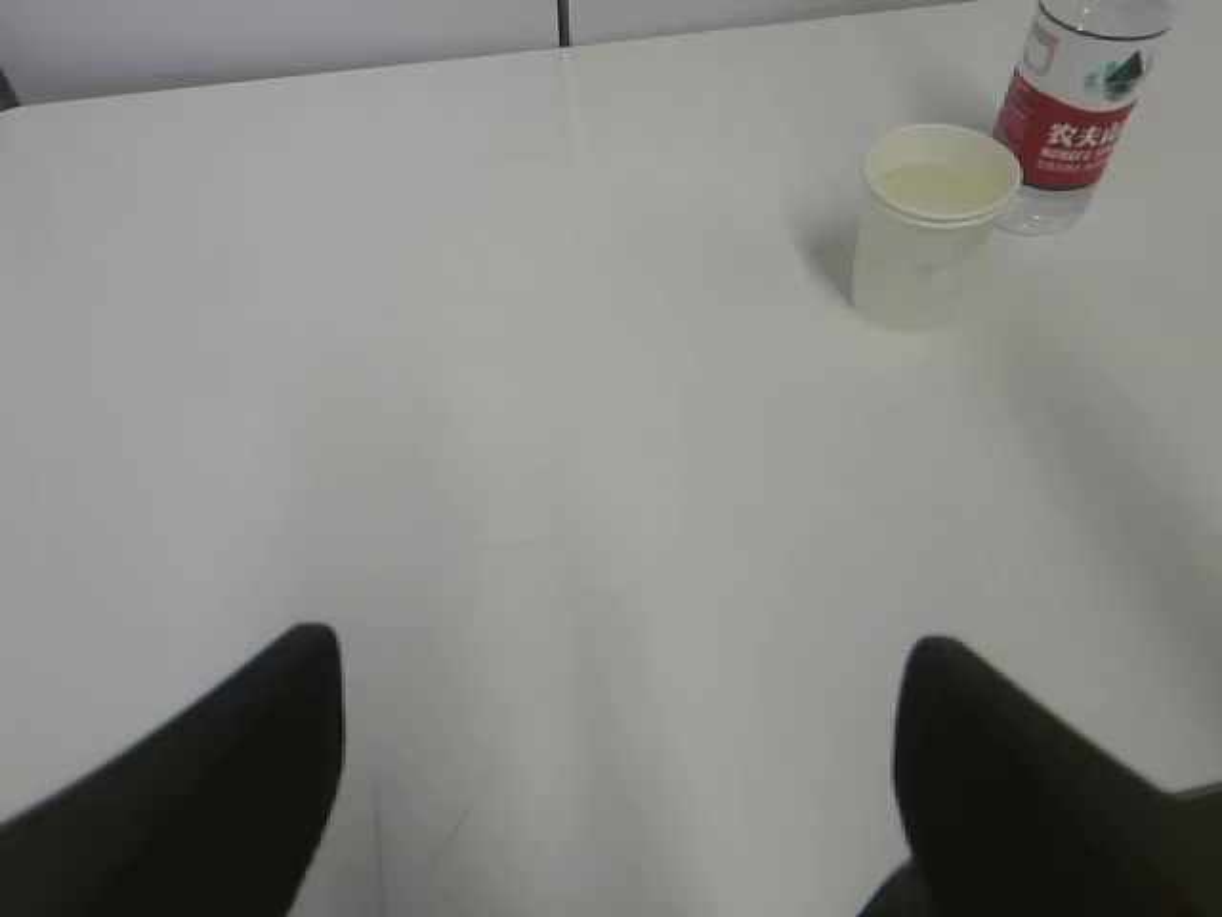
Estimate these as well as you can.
If I push the cup from its right side, will it move away from the centre or toward the centre of the photo? toward the centre
Where would the cup land, top or bottom, once the image is given a quarter-turn counterclockwise? top
